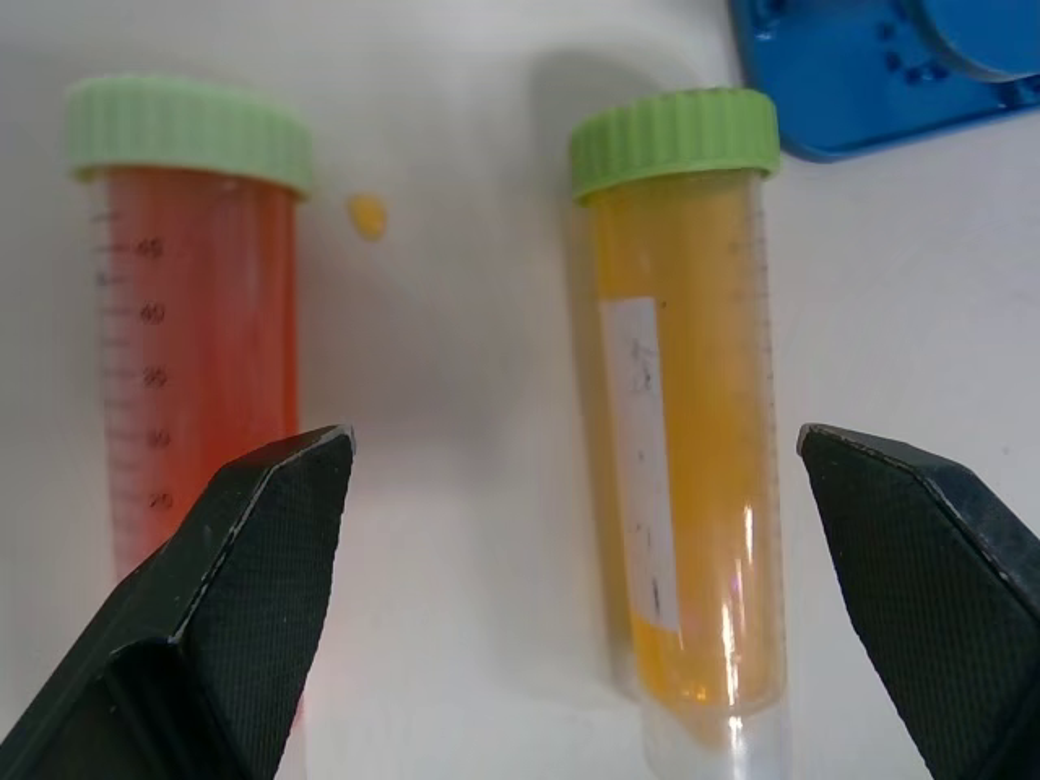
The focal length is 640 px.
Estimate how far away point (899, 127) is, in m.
0.129
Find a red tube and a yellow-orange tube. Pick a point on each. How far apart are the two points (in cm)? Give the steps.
Red tube: pixel (200, 340), depth ~ 10.0 cm
Yellow-orange tube: pixel (693, 439), depth ~ 11.0 cm
Difference across the image ~ 8.2 cm
Depth difference = 11.0 - 10.0 = 1.0 cm
Distance = sqrt(difference across the image**2 + depth difference**2) = sqrt(8.2**2 + 1.0**2) = 8.3 cm
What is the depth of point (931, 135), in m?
0.130
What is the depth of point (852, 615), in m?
0.086
